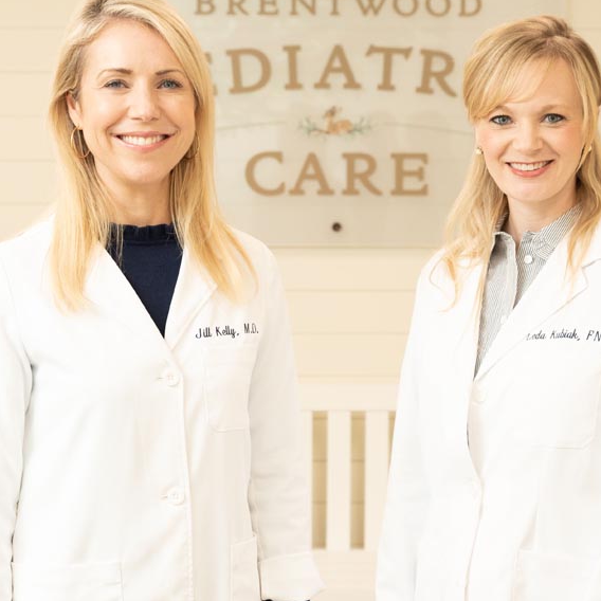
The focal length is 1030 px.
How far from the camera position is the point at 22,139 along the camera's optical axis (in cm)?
336

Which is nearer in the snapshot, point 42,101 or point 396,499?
point 396,499

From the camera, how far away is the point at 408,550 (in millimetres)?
1756

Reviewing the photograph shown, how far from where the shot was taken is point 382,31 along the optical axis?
3.30 meters

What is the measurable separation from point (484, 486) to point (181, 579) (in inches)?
18.7

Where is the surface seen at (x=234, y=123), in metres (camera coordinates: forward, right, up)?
(3.35, -0.22, 0.58)

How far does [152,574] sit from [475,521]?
49 centimetres

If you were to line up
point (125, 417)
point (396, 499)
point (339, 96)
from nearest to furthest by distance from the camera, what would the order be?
1. point (125, 417)
2. point (396, 499)
3. point (339, 96)

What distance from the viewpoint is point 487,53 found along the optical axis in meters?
1.62

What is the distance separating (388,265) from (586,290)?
184 cm

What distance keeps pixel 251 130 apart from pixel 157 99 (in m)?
1.82

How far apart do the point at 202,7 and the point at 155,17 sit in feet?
6.05

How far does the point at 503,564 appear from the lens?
154 cm

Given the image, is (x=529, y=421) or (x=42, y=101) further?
(x=42, y=101)

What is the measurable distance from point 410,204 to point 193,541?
2.03 metres

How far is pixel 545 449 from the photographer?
59.2 inches

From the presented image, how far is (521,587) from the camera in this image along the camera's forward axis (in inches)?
60.5

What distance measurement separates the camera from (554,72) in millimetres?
1581

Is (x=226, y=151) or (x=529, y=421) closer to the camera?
(x=529, y=421)

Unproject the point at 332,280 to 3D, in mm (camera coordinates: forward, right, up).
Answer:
(3385, 106, 65)

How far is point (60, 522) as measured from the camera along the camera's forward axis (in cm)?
148

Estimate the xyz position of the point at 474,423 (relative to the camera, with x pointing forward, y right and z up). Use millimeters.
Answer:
(1603, 271, -191)

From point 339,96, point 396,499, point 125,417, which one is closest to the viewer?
point 125,417
